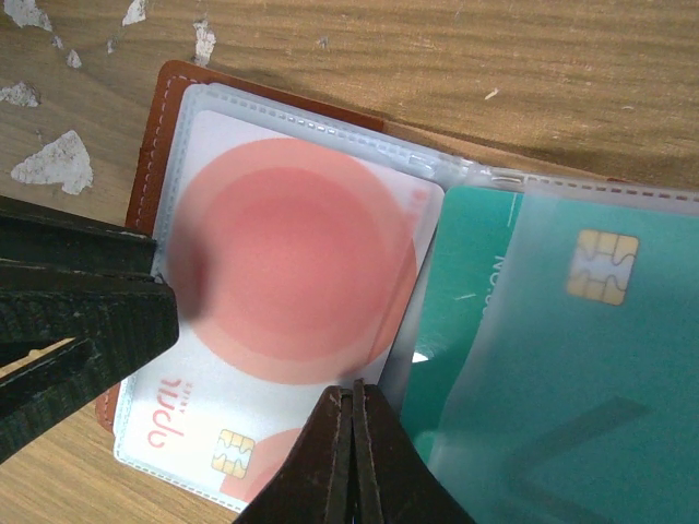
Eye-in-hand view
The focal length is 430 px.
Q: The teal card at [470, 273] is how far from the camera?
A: 77 millimetres.
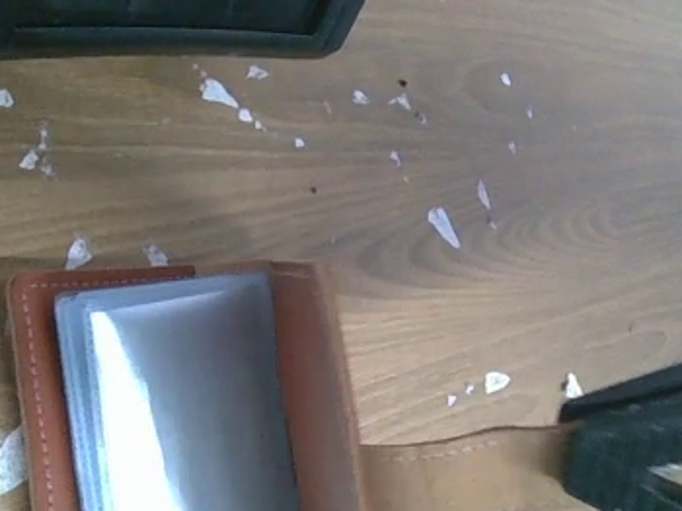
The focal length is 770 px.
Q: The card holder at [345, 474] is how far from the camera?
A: 174 millimetres.
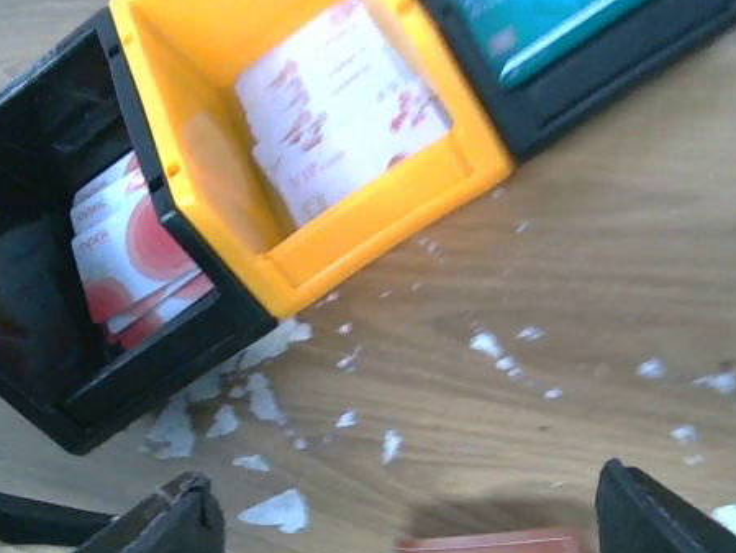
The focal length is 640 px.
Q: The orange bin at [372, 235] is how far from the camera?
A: 271 millimetres.
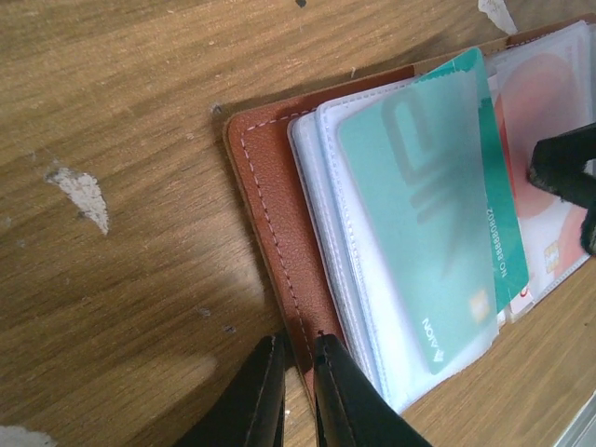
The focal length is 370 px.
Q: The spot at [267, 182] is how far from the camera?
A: 84 millimetres.
